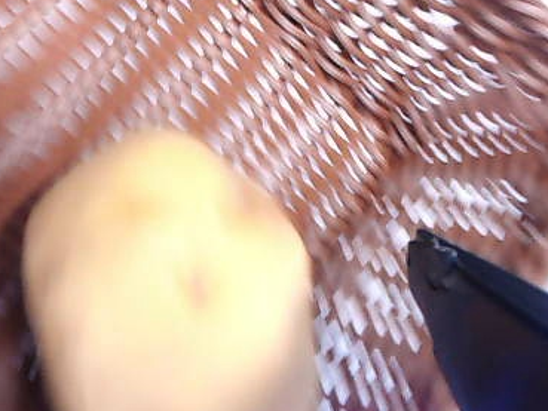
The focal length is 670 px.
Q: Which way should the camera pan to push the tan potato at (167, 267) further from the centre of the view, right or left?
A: Right.
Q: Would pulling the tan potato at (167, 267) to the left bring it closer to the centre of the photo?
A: No.
